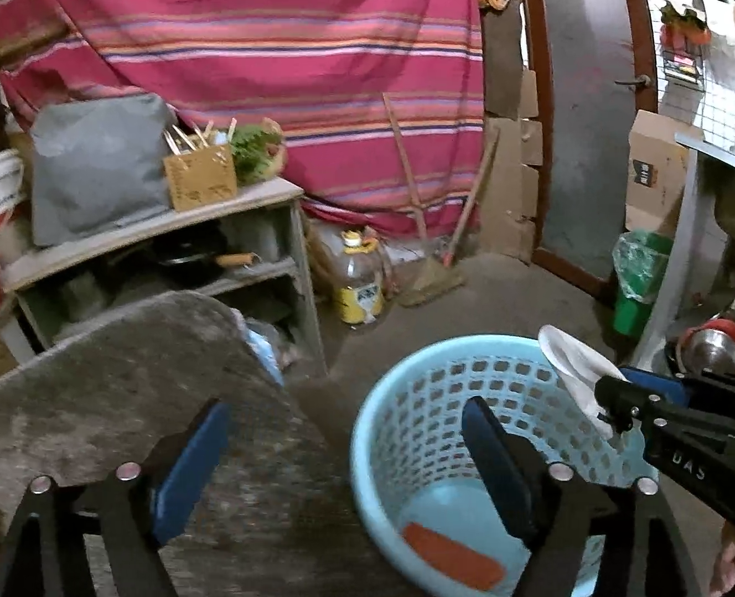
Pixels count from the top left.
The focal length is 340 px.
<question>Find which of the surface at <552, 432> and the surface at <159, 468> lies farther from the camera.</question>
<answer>Farther: the surface at <552, 432></answer>
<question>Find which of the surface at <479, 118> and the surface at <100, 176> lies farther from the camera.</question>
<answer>Farther: the surface at <479, 118></answer>
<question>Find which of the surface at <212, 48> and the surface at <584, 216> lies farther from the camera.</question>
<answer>Farther: the surface at <584, 216></answer>
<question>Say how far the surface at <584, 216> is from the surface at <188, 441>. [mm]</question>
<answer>Somewhere around 1611 mm.</answer>
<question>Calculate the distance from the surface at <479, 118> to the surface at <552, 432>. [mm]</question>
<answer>Best guess: 1433 mm.</answer>
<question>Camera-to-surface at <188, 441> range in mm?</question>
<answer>78 mm.</answer>
